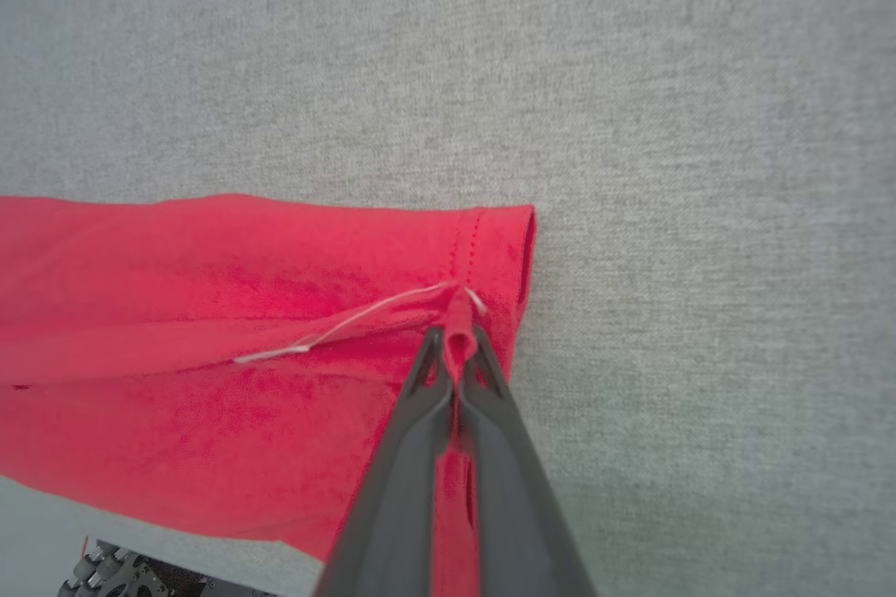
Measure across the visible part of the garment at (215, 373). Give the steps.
Actual span ≈ 12.9 cm
Edges: (210, 534), (222, 195)
Span in the image = √((222 - 210)² + (534 - 195)²) = 339 px
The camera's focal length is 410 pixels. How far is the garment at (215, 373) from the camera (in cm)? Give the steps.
Distance from the camera = focal length × actual span / span in the image = 410 × 12.9 / 339 = 15.6 cm
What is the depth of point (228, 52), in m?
0.153
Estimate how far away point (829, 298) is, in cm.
9.9
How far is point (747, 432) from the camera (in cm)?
10.5
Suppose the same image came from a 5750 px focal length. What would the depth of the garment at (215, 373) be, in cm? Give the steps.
Distance from the camera = focal length × actual span / span in the image = 5750 × 12.9 / 339 = 218.8 cm
